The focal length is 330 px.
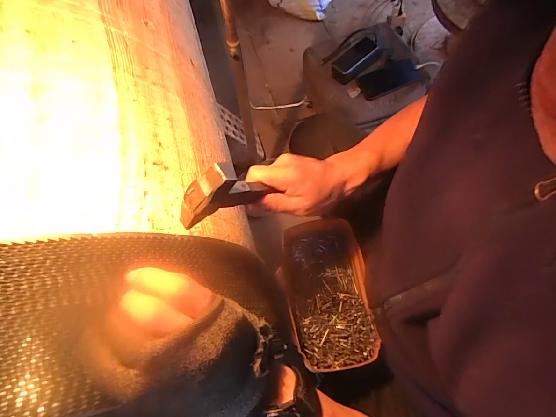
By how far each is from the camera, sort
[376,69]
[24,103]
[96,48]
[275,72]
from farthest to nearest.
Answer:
[275,72] > [376,69] > [96,48] > [24,103]

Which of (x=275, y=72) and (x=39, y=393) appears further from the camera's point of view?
(x=275, y=72)

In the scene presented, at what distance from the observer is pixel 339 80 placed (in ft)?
2.922

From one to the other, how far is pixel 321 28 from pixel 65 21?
3.490ft

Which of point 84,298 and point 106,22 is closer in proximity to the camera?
point 84,298

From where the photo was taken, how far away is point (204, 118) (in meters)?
0.522

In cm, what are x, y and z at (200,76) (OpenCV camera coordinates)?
(-13.5, -23.0, 58.4)

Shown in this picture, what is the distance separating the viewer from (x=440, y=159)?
0.311 metres

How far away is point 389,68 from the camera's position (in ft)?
2.912

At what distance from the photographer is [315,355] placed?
47.2cm

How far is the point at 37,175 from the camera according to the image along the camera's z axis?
30.2cm

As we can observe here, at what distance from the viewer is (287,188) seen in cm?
39.0

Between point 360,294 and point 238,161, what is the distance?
23.71 inches

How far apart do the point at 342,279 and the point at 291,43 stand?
3.279ft

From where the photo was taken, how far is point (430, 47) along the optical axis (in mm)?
1154

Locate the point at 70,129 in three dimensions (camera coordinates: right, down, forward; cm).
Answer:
(-21.2, -8.0, 34.1)

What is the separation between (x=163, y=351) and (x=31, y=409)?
0.102 meters

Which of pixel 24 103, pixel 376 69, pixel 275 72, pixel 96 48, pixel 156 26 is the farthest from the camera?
pixel 275 72

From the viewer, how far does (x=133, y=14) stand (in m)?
0.487

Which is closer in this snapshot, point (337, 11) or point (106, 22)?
point (106, 22)

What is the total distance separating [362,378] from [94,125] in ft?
1.623

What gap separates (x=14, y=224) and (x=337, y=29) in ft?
4.162

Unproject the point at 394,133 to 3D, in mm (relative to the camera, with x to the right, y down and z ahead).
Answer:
(153, -99, 439)
